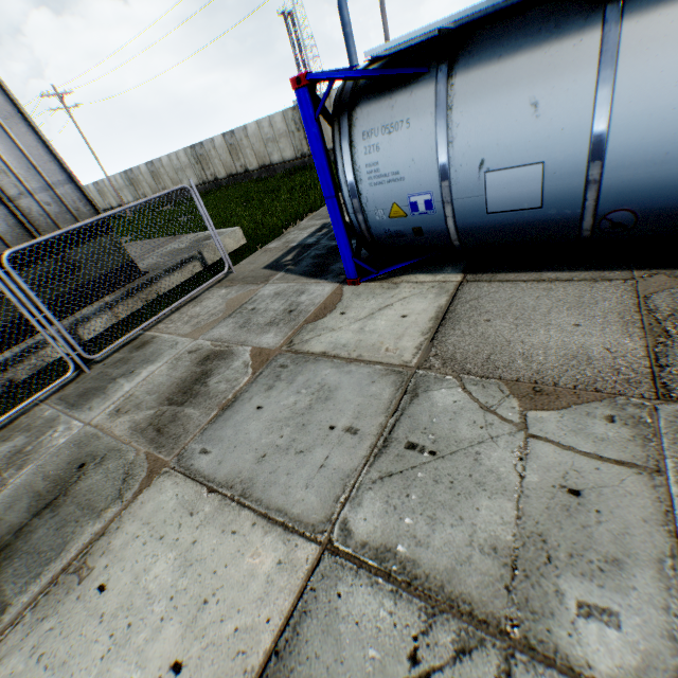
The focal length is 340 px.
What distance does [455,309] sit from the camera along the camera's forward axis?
448 centimetres

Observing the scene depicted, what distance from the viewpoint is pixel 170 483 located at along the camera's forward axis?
336cm

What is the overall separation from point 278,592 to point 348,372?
224cm

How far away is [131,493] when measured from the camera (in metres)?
3.39

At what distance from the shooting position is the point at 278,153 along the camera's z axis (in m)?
24.2

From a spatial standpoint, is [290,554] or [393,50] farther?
[393,50]

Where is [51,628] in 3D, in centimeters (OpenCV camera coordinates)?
(-213, 215, 251)

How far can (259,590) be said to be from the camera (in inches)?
92.1

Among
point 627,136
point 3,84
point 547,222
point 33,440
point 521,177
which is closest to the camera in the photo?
point 627,136

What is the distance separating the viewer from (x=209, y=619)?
89.7 inches

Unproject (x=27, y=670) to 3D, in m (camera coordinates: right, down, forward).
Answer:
(-2.14, 2.28, 2.33)

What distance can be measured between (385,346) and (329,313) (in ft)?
4.68

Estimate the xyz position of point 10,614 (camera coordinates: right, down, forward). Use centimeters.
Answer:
(-261, 219, 269)

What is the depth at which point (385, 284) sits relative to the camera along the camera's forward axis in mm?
5648

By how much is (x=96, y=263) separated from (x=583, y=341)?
963 cm

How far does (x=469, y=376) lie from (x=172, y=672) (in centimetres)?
319

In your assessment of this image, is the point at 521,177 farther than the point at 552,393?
Yes

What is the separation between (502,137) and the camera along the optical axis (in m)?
3.72

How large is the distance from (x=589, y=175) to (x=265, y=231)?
30.0 ft

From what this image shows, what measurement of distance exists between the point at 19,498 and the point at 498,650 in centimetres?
484

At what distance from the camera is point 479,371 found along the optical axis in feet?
11.3

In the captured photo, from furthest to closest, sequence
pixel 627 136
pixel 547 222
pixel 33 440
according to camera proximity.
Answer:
pixel 33 440 → pixel 547 222 → pixel 627 136

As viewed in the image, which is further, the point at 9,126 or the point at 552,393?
the point at 9,126
